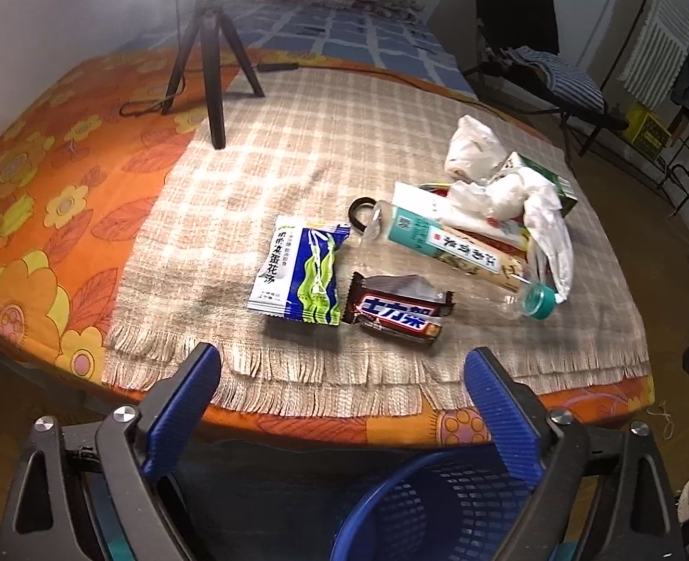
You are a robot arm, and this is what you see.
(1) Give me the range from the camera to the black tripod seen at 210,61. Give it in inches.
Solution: The depth is 10.2in.
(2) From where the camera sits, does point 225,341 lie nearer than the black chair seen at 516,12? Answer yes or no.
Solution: Yes
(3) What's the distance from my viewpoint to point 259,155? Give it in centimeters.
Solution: Depth: 31.8cm.
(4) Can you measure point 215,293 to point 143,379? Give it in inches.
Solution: Close to 3.4in.
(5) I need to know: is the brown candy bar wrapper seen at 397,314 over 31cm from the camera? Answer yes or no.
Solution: No
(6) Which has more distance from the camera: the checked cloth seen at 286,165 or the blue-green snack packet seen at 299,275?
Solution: the checked cloth
